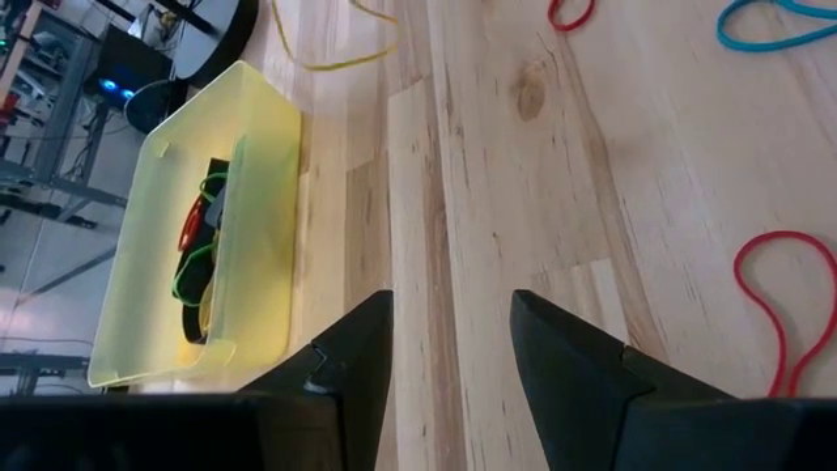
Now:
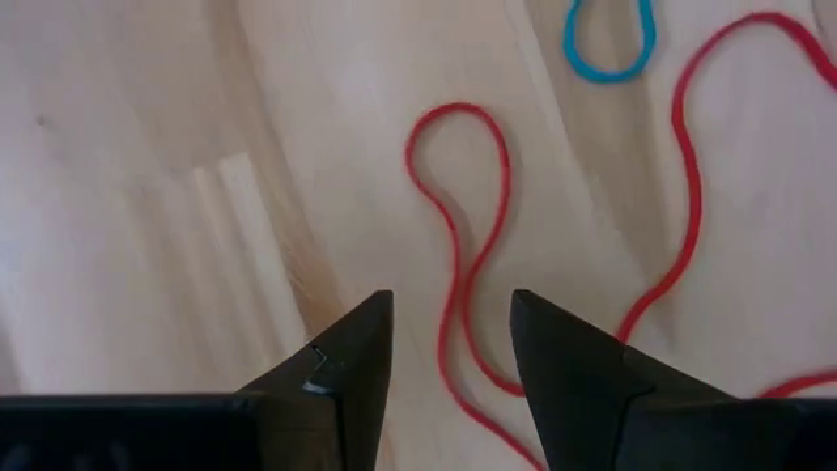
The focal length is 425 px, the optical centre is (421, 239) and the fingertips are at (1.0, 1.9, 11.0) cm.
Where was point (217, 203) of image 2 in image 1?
[587, 289]
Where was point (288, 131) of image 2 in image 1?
[640, 247]
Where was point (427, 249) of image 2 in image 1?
[752, 344]
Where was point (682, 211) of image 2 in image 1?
out of view
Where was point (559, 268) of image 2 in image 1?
out of view
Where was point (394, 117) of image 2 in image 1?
[724, 240]
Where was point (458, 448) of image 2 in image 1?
out of view
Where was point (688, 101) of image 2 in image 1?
out of view
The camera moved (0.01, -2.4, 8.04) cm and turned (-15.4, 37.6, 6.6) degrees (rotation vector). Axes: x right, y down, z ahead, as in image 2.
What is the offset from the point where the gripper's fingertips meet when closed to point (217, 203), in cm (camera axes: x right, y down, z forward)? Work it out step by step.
In image 1: (587, 289)
Lens distortion: small
With the camera's turn undone = (587, 289) rotated by (15.4, -37.6, -6.6) degrees = (294, 168)
Shift in x = 294 - 217 = 77 px
Pixels from centre = 294 - 421 = -127 px
Depth = (focal length * move right - pixels from centre * move ahead) / shift = (425 * 0.01 - (-127) * 8.04) / 77 = (4.25 - (-1021.08)) / 77 = 1025.33 / 77 = 13.3 cm
Right of the camera = (x - centre x) * depth / focal length = (217 - 421) * 13.3 / 425 = -6.4 cm
Down from the camera = (y - centre y) * depth / focal length = (203 - 239) * 13.3 / 425 = -1.1 cm
Offset = (right, down, depth) - fingertips = (-6.4, -1.1, 13.3) - (1.0, 1.9, 11.0) = (-7.4, -3.0, 2.3) cm
Is that point where the fingertips would close? no
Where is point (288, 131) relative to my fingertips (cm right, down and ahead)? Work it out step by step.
In image 1: (640, 247)
Lens distortion: small
With the camera's turn undone = (640, 247) rotated by (15.4, -37.6, -6.6) degrees = (337, 123)
Shift in x = 337 - 288 = 49 px
Pixels from centre = 337 - 421 = -84 px
Depth = (focal length * move right - pixels from centre * move ahead) / shift = (425 * 0.01 - (-84) * 8.04) / 49 = (4.25 - (-675.36)) / 49 = 679.61 / 49 = 13.9 cm
Right of the camera = (x - centre x) * depth / focal length = (288 - 421) * 13.9 / 425 = -4.3 cm
Down from the camera = (y - centre y) * depth / focal length = (131 - 239) * 13.9 / 425 = -3.5 cm
Offset = (right, down, depth) - fingertips = (-4.3, -3.5, 13.9) - (1.0, 1.9, 11.0) = (-5.3, -5.4, 2.9) cm
Is that point where the fingertips would close? no
